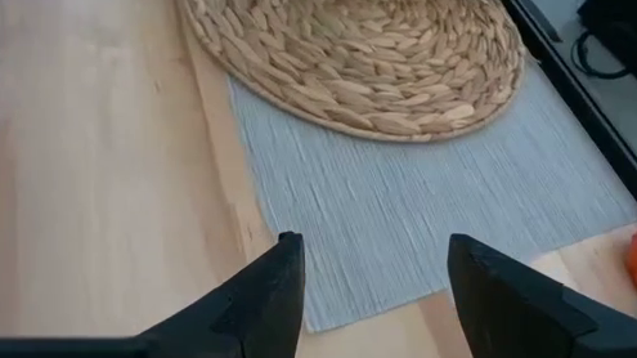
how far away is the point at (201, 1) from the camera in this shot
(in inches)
Approx. 15.0 inches
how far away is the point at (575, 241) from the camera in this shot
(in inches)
Approx. 13.9 inches
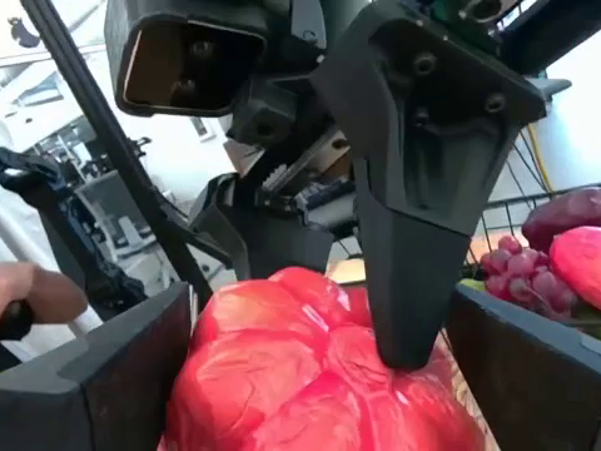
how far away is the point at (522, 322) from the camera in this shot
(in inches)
Approx. 3.2 inches
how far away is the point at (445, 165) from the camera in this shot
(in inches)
Approx. 4.4 inches
